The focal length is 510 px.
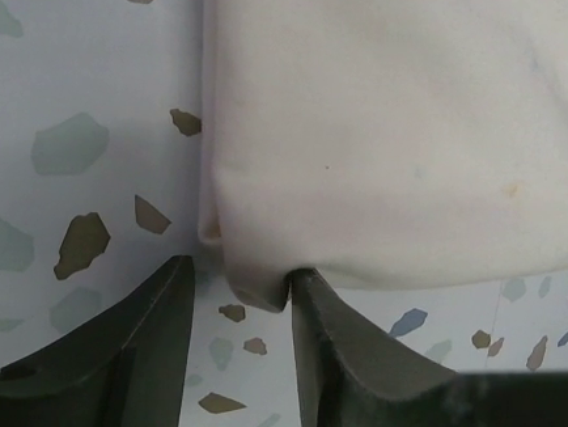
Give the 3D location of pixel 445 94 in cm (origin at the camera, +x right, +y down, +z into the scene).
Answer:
(5.1, -3.7, 16.0)

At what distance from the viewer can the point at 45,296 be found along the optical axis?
0.14 m

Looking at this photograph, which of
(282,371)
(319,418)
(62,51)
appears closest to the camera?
(319,418)

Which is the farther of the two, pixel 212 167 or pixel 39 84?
pixel 212 167

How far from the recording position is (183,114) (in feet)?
0.44

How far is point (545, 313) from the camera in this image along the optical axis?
24.4cm

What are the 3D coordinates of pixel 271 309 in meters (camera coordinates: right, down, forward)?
(-0.004, 0.030, 0.164)

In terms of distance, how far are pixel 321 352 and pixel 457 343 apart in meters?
0.16

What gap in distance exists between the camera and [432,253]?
17.5cm

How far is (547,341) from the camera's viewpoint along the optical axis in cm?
25.5

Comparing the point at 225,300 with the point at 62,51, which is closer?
the point at 62,51

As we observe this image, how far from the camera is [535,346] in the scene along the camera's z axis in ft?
0.83

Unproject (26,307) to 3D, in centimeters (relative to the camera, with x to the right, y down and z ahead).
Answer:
(-6.9, 2.5, 13.6)

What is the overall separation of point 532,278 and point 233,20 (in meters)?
0.18

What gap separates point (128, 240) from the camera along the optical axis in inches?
5.56

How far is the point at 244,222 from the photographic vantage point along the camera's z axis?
14.2 cm

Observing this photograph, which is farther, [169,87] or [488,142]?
[488,142]

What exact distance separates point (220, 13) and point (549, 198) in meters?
0.14

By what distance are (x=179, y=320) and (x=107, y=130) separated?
0.166 ft

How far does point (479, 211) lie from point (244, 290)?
87mm

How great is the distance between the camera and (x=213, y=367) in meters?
0.17

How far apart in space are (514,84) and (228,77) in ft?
0.32

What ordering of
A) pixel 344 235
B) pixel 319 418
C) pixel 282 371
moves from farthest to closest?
pixel 282 371 > pixel 344 235 > pixel 319 418
